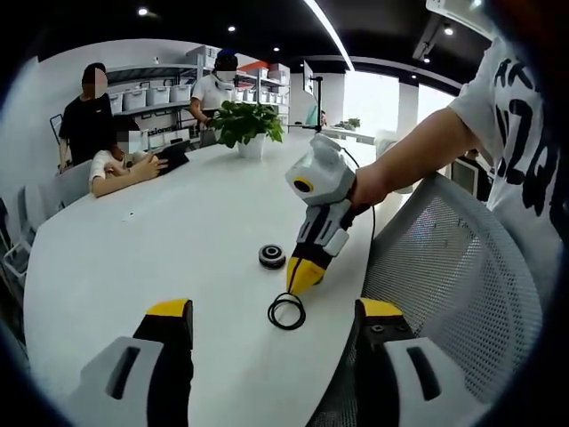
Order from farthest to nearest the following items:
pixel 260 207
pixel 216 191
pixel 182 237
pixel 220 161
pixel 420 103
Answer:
pixel 420 103 > pixel 220 161 > pixel 216 191 > pixel 260 207 > pixel 182 237

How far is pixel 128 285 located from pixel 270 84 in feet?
15.238

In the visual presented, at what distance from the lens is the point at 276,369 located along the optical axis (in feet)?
0.519

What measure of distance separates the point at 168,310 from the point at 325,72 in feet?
20.568

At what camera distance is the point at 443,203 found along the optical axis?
21.3cm

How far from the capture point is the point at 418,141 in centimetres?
22.3

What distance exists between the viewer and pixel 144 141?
1.719 meters

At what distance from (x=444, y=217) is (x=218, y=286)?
0.354m

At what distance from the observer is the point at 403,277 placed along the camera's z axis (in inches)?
8.94

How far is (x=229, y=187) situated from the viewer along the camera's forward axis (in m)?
0.584

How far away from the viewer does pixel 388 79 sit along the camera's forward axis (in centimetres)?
362.0

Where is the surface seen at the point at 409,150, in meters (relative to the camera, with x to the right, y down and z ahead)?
(0.197, -0.104, 0.231)

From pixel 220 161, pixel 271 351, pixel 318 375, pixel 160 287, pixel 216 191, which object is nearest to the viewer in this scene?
pixel 318 375

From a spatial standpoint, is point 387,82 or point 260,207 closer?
point 260,207

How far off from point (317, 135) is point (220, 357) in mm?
290

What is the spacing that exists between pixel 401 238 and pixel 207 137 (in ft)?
5.479

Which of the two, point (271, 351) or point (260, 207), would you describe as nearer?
point (271, 351)

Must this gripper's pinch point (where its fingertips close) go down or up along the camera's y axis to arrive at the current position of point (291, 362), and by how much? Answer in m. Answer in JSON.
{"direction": "down", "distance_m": 0.104}

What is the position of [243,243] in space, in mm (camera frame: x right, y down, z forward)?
(-75, 48, 348)

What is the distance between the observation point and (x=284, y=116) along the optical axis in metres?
4.217

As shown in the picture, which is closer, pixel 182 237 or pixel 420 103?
pixel 182 237

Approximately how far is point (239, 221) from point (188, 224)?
124mm

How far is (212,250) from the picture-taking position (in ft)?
1.072

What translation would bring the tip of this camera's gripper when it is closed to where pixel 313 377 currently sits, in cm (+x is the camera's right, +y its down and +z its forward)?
(3.0, 11.5, 3.2)

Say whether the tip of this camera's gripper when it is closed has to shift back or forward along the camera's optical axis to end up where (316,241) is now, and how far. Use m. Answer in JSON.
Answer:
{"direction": "forward", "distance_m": 0.107}

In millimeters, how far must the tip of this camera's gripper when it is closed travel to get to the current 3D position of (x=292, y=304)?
135

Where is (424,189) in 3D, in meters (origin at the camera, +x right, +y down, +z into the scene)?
(0.251, -0.051, 0.262)
